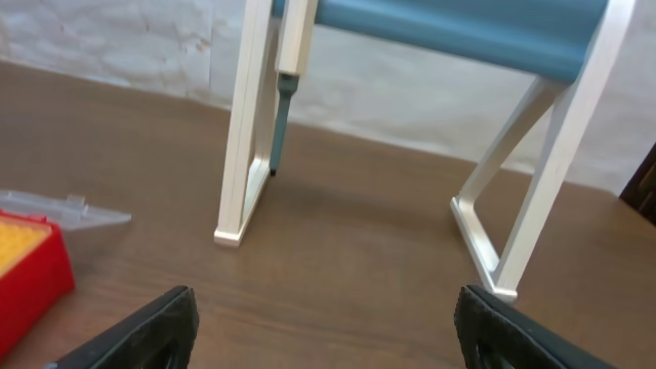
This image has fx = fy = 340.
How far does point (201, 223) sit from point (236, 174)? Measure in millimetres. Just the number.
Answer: 83
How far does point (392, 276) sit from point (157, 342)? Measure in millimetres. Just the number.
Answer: 295
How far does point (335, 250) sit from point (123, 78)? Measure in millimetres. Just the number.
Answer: 510
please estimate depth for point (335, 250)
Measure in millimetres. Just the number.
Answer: 357
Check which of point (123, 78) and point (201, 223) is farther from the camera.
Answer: point (123, 78)
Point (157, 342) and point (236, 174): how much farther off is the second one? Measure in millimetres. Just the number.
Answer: 232
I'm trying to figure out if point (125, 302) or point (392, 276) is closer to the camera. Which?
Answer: point (125, 302)
